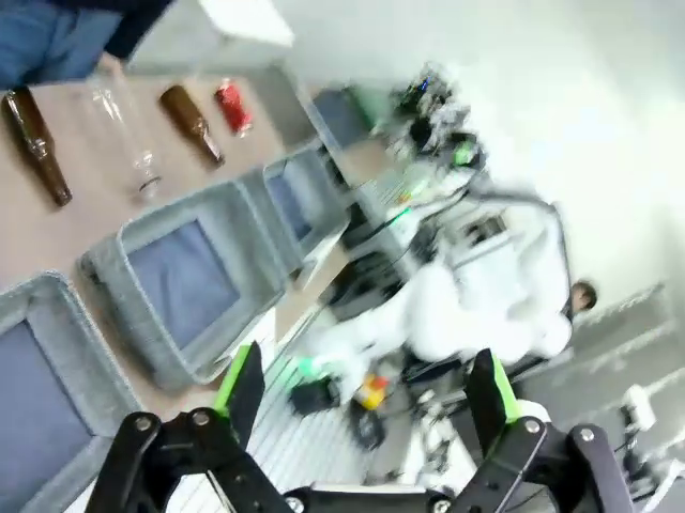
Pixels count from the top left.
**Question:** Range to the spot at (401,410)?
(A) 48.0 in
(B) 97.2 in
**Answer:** A

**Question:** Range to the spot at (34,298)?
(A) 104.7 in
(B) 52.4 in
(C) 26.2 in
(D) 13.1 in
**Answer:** D

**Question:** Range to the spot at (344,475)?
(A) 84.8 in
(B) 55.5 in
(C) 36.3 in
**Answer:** C

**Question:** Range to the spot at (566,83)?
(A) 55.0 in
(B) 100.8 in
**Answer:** B

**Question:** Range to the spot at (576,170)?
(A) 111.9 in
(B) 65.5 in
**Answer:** A

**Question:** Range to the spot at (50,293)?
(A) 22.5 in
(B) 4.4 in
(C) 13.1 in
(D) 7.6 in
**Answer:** C

